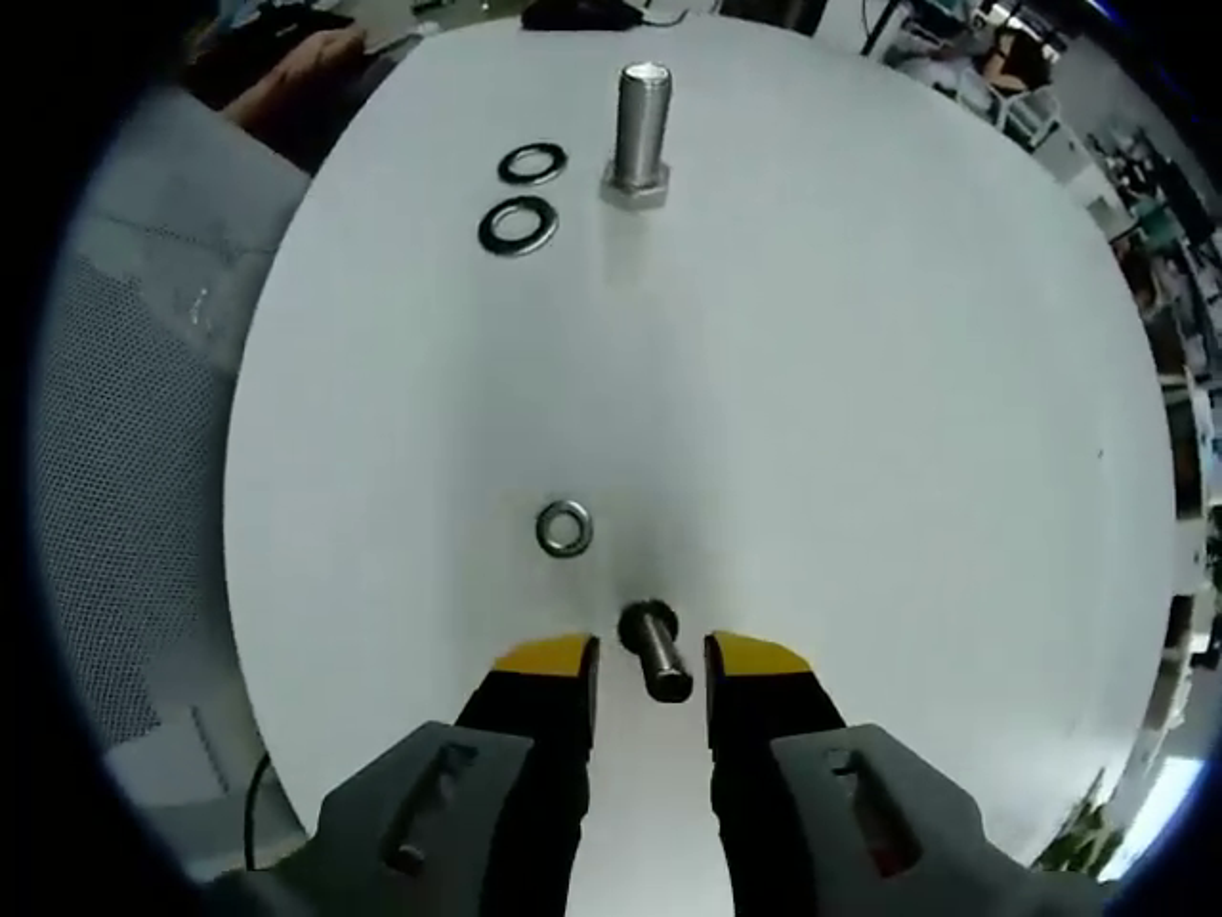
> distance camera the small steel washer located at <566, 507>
Close to 13.5 centimeters.
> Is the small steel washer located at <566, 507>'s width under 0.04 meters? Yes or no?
Yes
